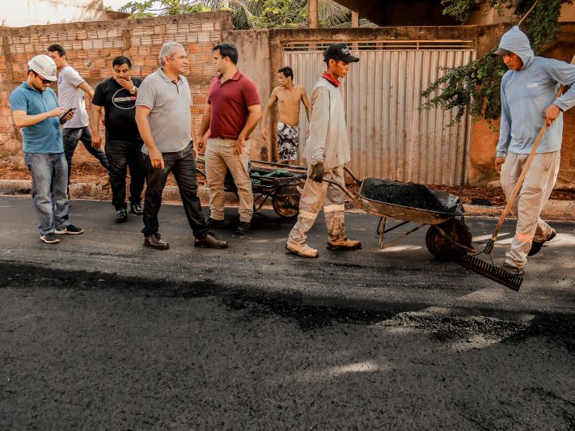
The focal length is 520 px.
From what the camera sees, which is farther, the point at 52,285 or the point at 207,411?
the point at 52,285

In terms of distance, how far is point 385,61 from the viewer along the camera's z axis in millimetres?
8973

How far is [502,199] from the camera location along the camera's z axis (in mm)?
8101

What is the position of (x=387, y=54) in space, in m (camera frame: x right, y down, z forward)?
(1.74, -2.80, 8.94)

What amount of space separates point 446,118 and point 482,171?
3.64 ft

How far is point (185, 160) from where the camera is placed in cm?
568

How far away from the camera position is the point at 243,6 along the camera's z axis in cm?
2562

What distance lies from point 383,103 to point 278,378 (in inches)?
274

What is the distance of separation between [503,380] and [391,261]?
224 centimetres

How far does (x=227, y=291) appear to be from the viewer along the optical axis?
441cm

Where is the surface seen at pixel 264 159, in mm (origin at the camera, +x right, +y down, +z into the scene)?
(-427, -1054, 9748)

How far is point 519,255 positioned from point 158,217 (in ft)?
15.3

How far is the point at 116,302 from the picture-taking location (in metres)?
4.24

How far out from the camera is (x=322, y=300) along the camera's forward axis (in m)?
4.19

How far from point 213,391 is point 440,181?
7.20 m

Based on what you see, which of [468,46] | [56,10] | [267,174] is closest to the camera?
[267,174]

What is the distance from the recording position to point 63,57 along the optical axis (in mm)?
7637

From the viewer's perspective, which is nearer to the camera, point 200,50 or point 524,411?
point 524,411

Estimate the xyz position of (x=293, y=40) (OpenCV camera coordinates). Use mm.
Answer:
(116, -3134, 9210)

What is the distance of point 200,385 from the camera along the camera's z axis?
3.00 m

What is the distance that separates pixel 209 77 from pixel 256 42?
1147 mm

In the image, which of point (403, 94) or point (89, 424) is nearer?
point (89, 424)

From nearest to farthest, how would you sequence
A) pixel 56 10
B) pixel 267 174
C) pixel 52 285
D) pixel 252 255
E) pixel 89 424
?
pixel 89 424 → pixel 52 285 → pixel 252 255 → pixel 267 174 → pixel 56 10
